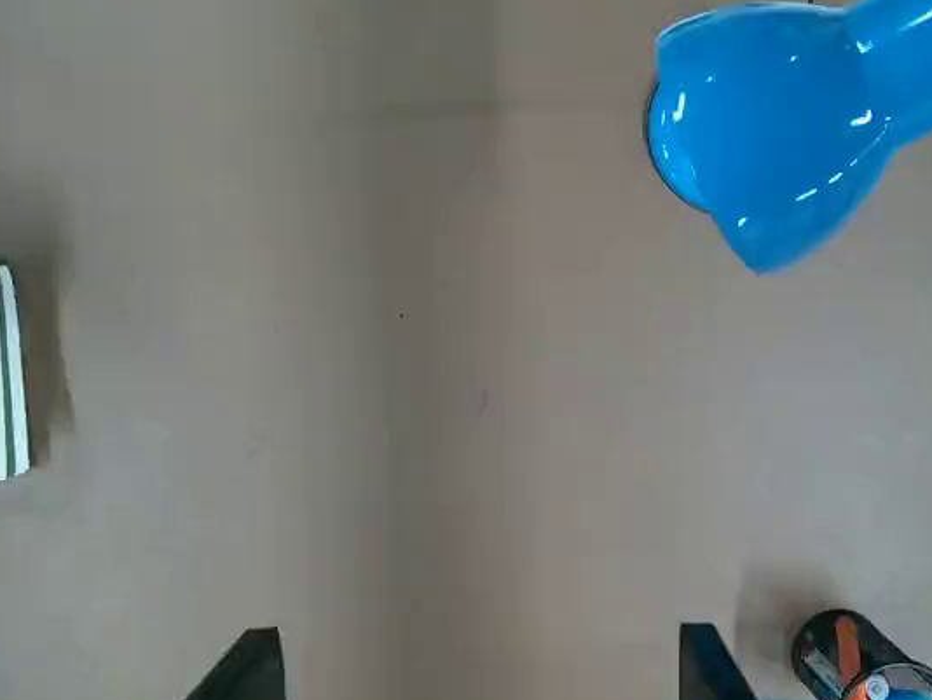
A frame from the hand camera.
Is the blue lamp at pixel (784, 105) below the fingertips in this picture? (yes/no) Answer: No.
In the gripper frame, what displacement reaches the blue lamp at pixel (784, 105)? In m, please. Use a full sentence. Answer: The fingertips will meet the blue lamp at pixel (784, 105) after a gripper-frame move of 0.098 m to the right, 0.144 m up and 0.095 m forward.
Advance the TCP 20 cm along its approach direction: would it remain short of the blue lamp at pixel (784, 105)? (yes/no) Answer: No
